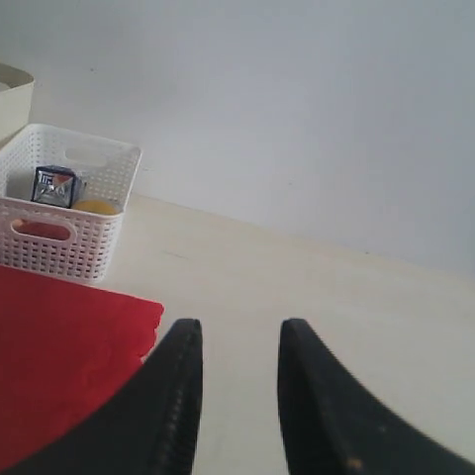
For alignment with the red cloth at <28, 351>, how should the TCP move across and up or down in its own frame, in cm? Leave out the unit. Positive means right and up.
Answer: (-17.3, -17.2)
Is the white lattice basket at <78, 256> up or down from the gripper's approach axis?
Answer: down
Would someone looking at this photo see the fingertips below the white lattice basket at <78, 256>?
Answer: yes
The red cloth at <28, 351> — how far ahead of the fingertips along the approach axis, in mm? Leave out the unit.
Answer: 244
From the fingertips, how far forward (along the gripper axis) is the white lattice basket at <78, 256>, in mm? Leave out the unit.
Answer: 353
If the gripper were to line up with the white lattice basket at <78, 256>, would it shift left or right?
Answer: left
